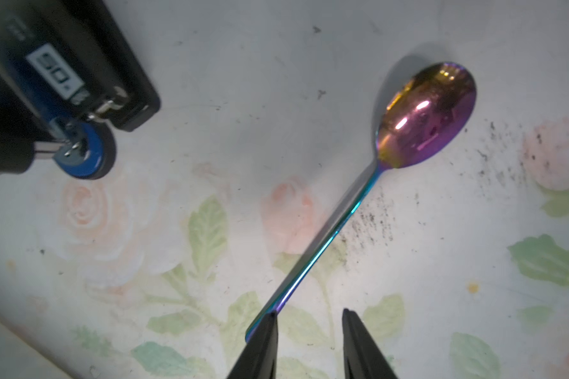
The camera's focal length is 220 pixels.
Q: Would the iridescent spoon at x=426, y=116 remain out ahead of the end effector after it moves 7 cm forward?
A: nope
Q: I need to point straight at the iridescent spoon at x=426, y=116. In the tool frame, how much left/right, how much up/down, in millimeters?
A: 62 mm to the right, 73 mm up
